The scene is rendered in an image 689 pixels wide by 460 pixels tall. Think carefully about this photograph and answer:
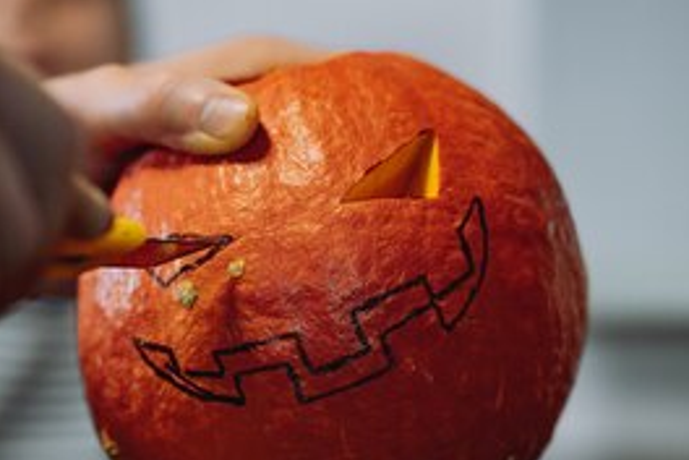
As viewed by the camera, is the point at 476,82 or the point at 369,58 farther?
the point at 476,82

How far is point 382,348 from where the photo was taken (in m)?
0.55

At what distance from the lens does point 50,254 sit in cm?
45

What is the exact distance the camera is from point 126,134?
23.7 inches

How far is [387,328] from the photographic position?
1.81ft

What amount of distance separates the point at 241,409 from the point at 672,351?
1105 millimetres

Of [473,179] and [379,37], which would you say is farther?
[379,37]

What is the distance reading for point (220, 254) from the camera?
56 cm

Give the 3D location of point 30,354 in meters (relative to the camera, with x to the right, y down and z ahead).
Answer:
(-0.35, 0.14, 1.74)

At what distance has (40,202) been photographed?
0.40 meters

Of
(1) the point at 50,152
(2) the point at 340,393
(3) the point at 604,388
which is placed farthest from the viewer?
(3) the point at 604,388

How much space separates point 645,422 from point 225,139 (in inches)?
45.1

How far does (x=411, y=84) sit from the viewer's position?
1.95 feet

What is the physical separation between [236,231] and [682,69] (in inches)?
48.4

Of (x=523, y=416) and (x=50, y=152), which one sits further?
(x=523, y=416)

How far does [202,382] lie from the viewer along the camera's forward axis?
558 mm

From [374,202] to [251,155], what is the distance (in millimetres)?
48

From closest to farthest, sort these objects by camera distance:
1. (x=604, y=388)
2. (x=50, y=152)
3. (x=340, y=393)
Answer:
(x=50, y=152), (x=340, y=393), (x=604, y=388)

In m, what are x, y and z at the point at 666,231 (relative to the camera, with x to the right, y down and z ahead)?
(0.34, 0.00, 1.71)

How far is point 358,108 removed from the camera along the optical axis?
575mm

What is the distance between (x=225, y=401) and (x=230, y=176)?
0.08 meters

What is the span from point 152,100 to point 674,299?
105 cm

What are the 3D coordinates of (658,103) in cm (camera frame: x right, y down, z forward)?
(33, -13, 170)
